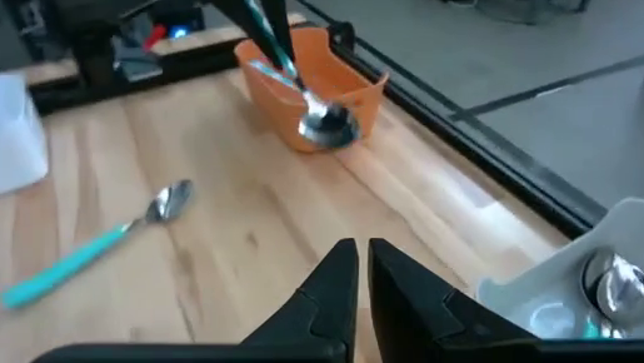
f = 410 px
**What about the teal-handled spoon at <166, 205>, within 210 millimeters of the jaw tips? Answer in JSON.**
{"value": false}

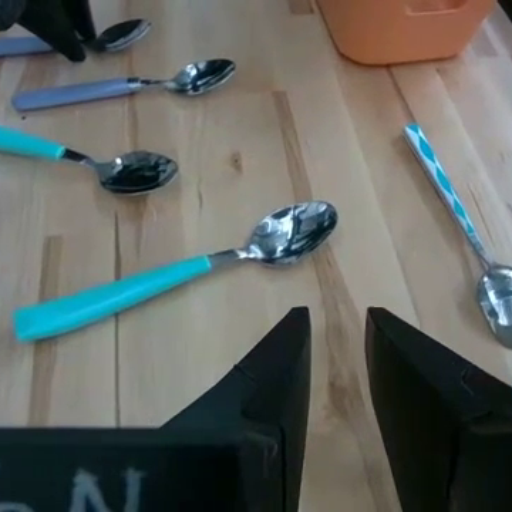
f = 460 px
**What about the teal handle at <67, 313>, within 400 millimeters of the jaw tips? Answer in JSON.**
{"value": true}

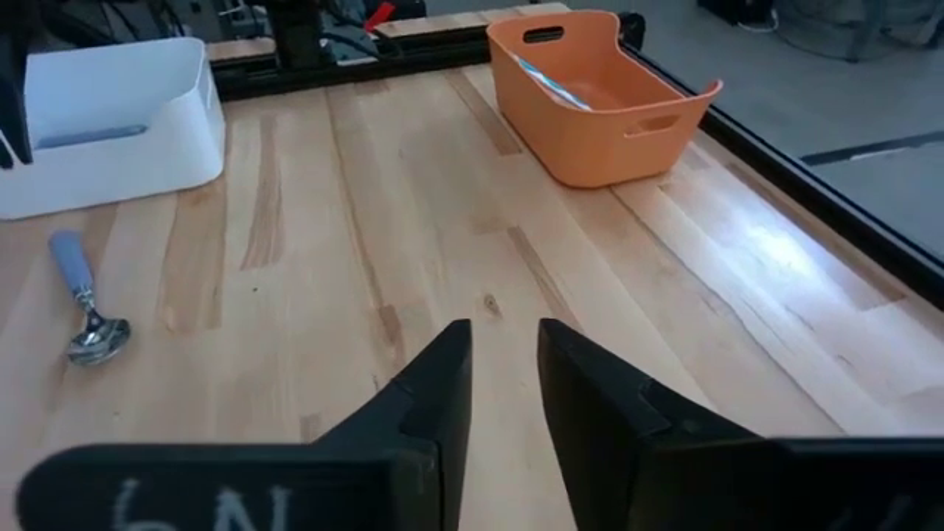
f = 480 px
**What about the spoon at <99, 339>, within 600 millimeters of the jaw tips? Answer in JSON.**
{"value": true}

